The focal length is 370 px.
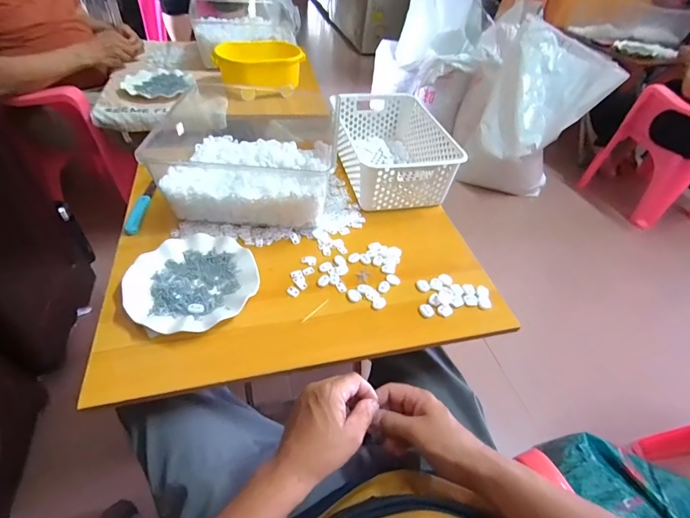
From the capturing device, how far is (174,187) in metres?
0.604

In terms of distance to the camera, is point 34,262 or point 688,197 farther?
point 688,197

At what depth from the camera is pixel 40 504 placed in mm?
743

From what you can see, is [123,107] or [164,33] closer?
[123,107]

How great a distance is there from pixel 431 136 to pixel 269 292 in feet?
1.585

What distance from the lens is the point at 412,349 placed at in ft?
1.754

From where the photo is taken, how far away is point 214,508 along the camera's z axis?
41.0 cm

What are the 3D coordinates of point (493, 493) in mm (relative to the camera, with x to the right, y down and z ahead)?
(150, 236, 372)

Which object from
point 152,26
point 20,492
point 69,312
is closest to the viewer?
point 20,492

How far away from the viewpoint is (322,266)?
60.8 cm

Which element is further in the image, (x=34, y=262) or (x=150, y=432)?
(x=34, y=262)

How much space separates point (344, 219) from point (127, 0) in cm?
219.8

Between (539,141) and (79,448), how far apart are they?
169.1cm

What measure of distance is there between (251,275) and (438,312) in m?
0.291

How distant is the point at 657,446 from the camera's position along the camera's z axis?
90.2cm

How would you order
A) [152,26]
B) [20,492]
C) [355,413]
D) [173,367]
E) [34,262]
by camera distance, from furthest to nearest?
1. [152,26]
2. [34,262]
3. [20,492]
4. [173,367]
5. [355,413]

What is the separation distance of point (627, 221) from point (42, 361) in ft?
6.953

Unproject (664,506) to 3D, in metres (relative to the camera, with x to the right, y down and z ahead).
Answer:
(0.530, 0.410, 0.612)

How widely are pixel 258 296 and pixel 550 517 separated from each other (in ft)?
1.402

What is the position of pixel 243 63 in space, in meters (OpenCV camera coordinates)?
(-0.272, -0.524, 0.991)

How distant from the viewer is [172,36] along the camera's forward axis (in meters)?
2.029

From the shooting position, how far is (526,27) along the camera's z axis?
147.0 centimetres

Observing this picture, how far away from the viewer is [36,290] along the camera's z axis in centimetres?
88.0
